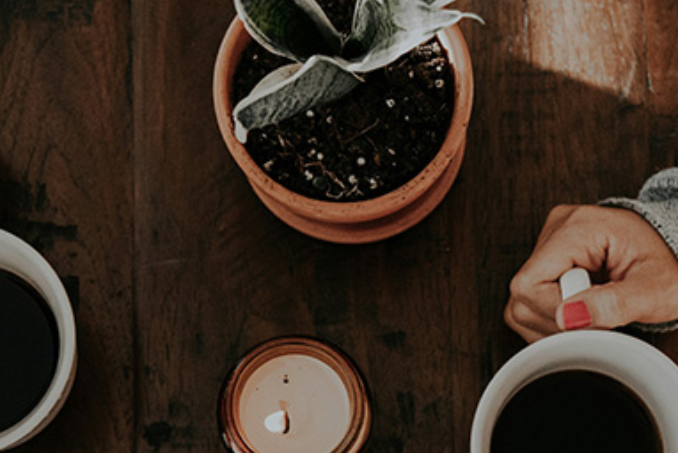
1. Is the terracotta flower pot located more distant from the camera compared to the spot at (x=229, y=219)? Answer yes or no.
no
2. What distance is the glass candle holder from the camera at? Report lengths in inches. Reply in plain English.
Roughly 20.6 inches.
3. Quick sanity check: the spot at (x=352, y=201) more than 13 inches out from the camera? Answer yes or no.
yes
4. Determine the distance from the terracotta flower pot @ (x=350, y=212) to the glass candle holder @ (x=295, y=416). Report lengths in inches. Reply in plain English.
That's roughly 3.8 inches.
